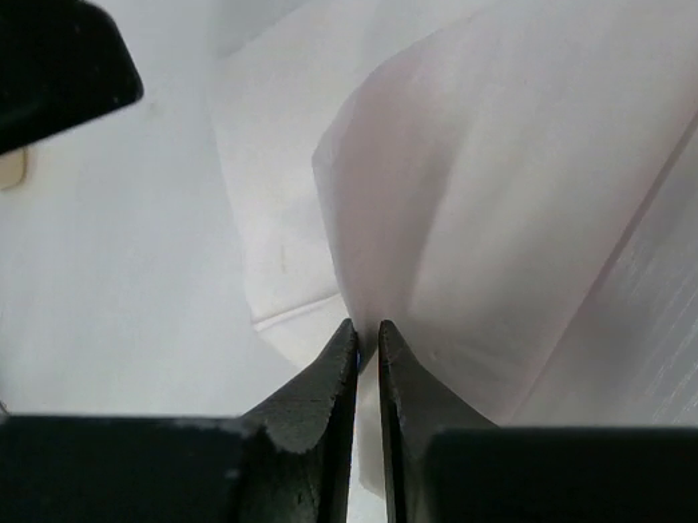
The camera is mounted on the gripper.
**Question:** Judging from the image, how far is the point at (673,420) from the point at (324,238)? Use cm.
**Answer:** Around 11.9 cm.

**Question:** Judging from the image, how far is the point at (181,174) from the point at (90,294)? Use cm.
**Answer:** Around 9.3 cm.

**Question:** Judging from the image, how far is the point at (626,233) from the point at (677,333)? Use cm.
**Answer:** Around 2.8 cm.

**Question:** Tell me how far into the scene the point at (181,174) sits, measured from the camera. Use cm.
**Answer:** It's roughly 23.6 cm from the lens.

**Question:** Need the farther of the point at (90,294) and the point at (231,102) from the camera.
**Answer:** The point at (90,294) is further away.

